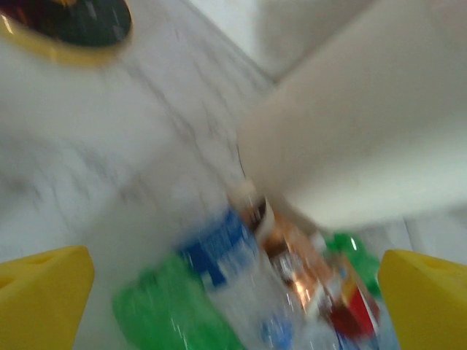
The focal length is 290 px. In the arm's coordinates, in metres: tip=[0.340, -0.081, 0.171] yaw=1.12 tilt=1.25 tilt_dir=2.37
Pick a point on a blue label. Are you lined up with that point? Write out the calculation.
Blue label: pixel (223, 254)
Spot straight below the gripper: (76, 313)
Error right in the picture ≈ 0.078 m
Error up in the picture ≈ 0.046 m
Picture right, in the arm's axes = (cos(yaw), sin(yaw)) = (cos(1.12), sin(1.12)) = (0.436, 0.900)
Picture up, in the arm's axes = (-sin(yaw), cos(yaw)) = (-0.900, 0.436)
Move = error right × picture right + error up × picture up = 0.078 × (0.436, 0.900) + 0.046 × (-0.900, 0.436) = (-0.007, 0.090) m
New position = tip + move = (0.340, -0.081) + (-0.007, 0.090) = (0.333, 0.009) m
Length of the move = √((-0.007)² + 0.090²) = 0.090 m
Lined up (within 0.02 m)? 0.090 ≥ 0.02, so no
